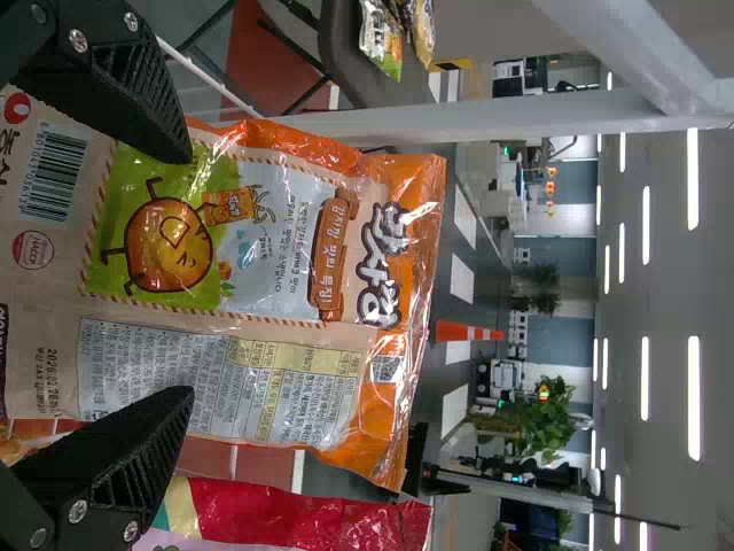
red-pink bag pixel: 311,510
the point at 109,261 distance from viewpoint: 17 cm.
pixel of the Gamjakkang: 264,264
